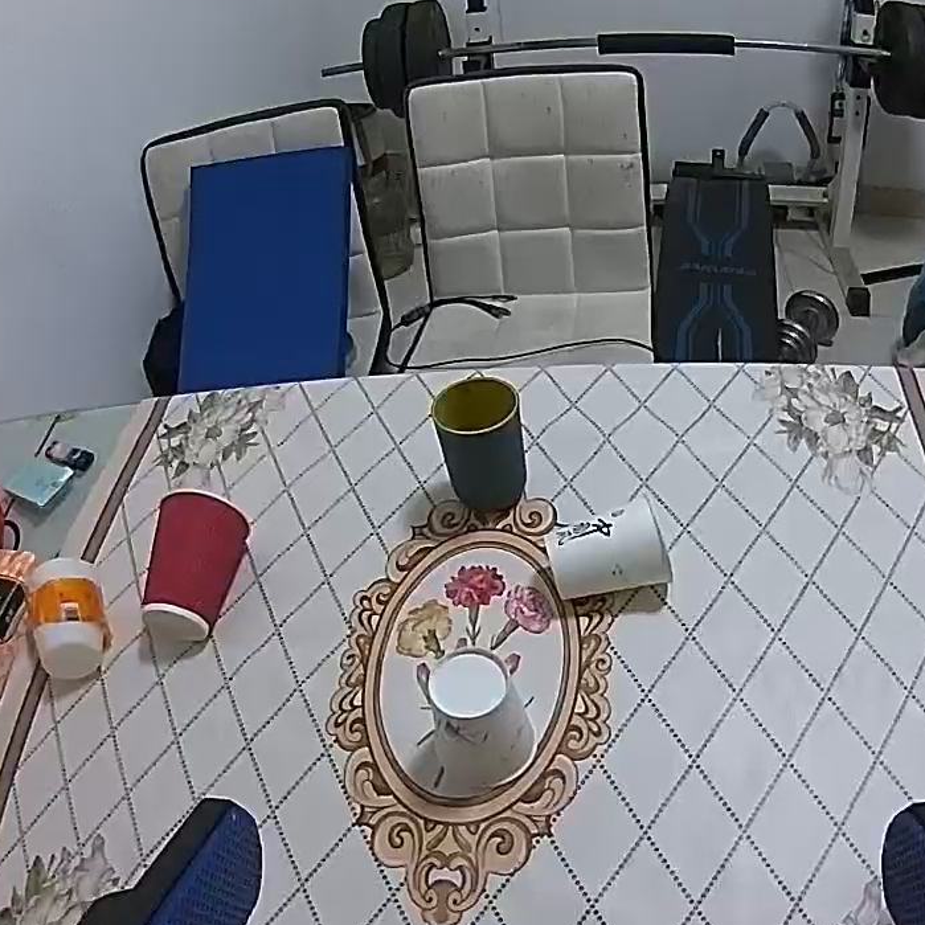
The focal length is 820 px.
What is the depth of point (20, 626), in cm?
67.8
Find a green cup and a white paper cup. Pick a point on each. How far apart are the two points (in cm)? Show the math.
Green cup: at (475, 413), depth ≈ 70.4 cm
White paper cup: at (614, 551), depth ≈ 63.6 cm
Offset in the image plane ≈ 17.0 cm
Depth offset = 70.4 − 63.6 = 6.8 cm
Straight-line distance = √(offset in the image plane² + depth offset²) = √(17.0² + 6.8²) = 18.3 cm
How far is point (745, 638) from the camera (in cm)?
64.7
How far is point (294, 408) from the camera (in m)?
0.864
